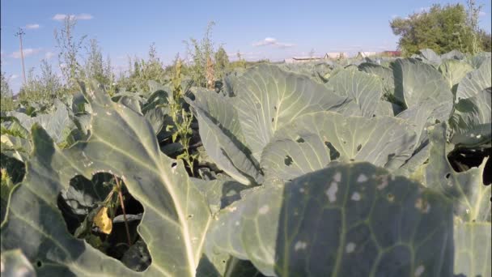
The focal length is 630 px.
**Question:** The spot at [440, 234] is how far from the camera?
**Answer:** 81 cm

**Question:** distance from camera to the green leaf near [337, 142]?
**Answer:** 118 cm

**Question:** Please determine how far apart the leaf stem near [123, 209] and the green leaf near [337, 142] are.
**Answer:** 42 cm

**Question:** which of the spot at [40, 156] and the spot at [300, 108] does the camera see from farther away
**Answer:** the spot at [300, 108]

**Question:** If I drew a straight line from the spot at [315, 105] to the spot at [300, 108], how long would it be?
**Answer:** 3 cm

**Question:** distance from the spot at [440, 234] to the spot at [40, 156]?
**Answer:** 56 cm

